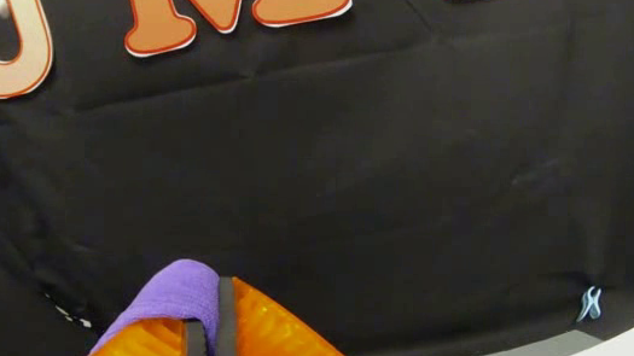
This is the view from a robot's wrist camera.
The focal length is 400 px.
Distance from camera: which is greater, the point at (54, 3) or the point at (286, 280)?
A: the point at (54, 3)
B: the point at (286, 280)
-> B: the point at (286, 280)
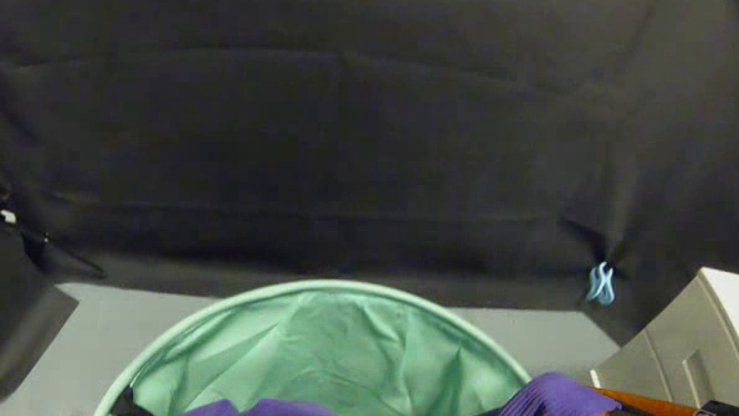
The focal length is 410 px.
Distance from camera: which is greater, the point at (362, 16) or the point at (41, 288)?
A: the point at (362, 16)
B: the point at (41, 288)
-> B: the point at (41, 288)
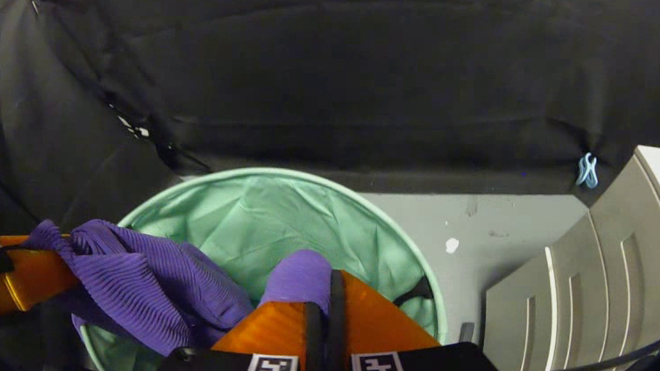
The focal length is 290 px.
Distance from camera: which is greater, the point at (486, 242) or the point at (269, 9)?
A: the point at (269, 9)
B: the point at (486, 242)
-> B: the point at (486, 242)
